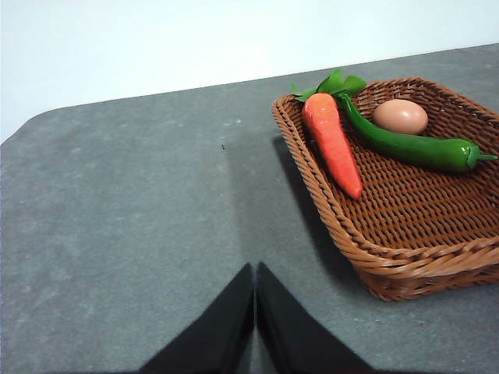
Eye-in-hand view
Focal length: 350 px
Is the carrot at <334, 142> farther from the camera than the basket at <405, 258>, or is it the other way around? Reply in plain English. Of the carrot at <334, 142> and the basket at <405, 258>, the one farther from the camera is the carrot.
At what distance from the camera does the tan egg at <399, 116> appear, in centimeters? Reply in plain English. Relative to the camera, the tan egg at <399, 116> sits at a depth of 39.4 cm.
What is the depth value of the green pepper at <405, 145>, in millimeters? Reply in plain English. From where the picture was taken, the green pepper at <405, 145> is about 361 mm away.
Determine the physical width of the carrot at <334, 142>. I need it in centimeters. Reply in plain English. Measured across, the carrot at <334, 142> comes to 2.8 cm.
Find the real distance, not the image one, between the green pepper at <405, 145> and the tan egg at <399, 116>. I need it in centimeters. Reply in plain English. The vector from the green pepper at <405, 145> to the tan egg at <399, 116> has a length of 4.9 cm.
